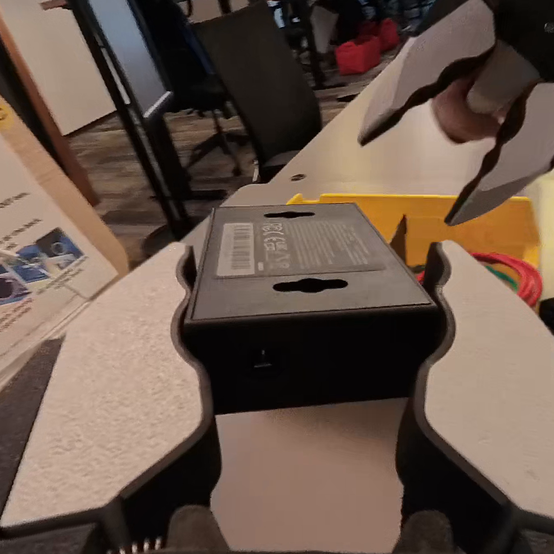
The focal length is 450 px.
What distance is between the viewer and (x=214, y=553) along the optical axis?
0.177ft

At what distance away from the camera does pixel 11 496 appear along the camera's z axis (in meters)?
0.07

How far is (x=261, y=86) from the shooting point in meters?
1.45

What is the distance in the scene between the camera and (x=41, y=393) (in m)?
0.08

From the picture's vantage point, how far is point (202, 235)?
2.641ft

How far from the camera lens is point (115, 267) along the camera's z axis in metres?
0.44

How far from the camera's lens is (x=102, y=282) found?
0.43m

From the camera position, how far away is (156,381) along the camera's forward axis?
0.08 meters
